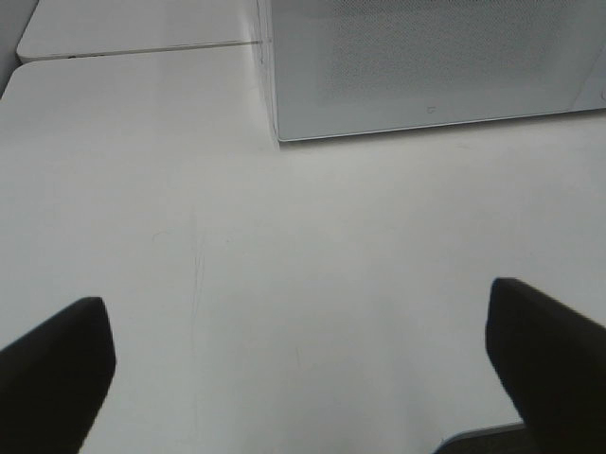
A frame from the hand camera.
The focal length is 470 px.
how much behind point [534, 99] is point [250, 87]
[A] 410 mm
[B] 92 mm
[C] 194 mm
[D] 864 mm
B
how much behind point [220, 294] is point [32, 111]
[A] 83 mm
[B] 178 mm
B
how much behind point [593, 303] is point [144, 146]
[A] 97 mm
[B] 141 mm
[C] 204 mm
B
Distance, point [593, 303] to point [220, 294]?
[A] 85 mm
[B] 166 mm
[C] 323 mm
C
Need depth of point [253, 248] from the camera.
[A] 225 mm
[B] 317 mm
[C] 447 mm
C
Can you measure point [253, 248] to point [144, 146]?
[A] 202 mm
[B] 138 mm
A
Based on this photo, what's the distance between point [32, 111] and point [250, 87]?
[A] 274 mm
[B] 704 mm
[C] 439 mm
A
